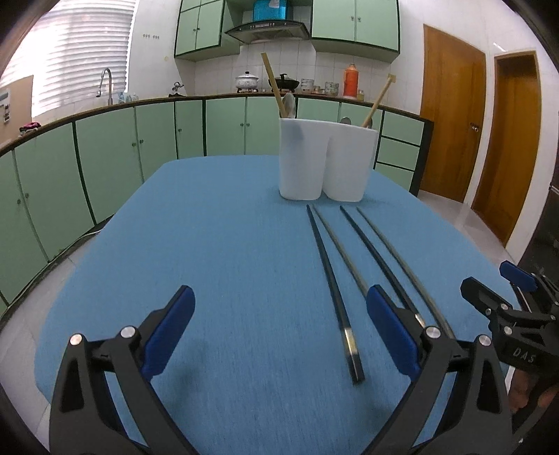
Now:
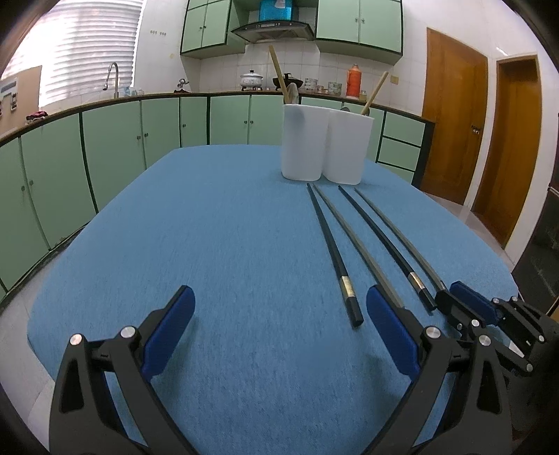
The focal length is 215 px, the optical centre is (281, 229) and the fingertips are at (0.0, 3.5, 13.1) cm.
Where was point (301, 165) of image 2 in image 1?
[300, 185]
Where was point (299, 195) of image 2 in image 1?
[298, 220]
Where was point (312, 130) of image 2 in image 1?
[311, 147]
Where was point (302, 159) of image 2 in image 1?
[301, 178]
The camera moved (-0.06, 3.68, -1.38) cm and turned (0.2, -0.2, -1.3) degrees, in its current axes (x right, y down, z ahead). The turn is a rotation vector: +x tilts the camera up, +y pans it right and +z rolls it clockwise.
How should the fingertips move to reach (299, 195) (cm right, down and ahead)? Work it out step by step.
Match in image 1: (298, 220)
Lens distortion: small
Corrected for the turn = (298, 220) rotated by (-0.2, 0.2, 1.3) degrees = (299, 221)
Shift in y = 221 - 195 = 26 px
Pixels from centre = 221 - 229 = -8 px
Depth = (focal length * move down - pixels from centre * move ahead) / shift = (215 * 3.68 - (-8) * (-1.38)) / 26 = (791.2 - 11.04) / 26 = 780.16 / 26 = 30.0 cm
Right of the camera = (x - centre x) * depth / focal length = (299 - 281) * 30.0 / 215 = 2.5 cm
Down from the camera = (y - centre y) * depth / focal length = (195 - 229) * 30.0 / 215 = -4.7 cm
From the fingertips = (right, down, depth) - fingertips = (2.5, -4.7, 30.0) - (0.0, 3.5, 13.1) = (2.5, -8.2, 16.9) cm
Is that point where the fingertips would close? no
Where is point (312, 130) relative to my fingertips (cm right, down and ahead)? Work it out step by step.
Match in image 1: (311, 147)
Lens distortion: too large to triangulate
Estimated depth: about 30.1 cm
Right of the camera: about 4.8 cm
Down from the camera: about -15.2 cm
From the fingertips = (right, down, depth) - fingertips = (4.8, -15.2, 30.1) - (0.0, 3.5, 13.1) = (4.8, -18.7, 17.0) cm
Is that point where the fingertips would close? no
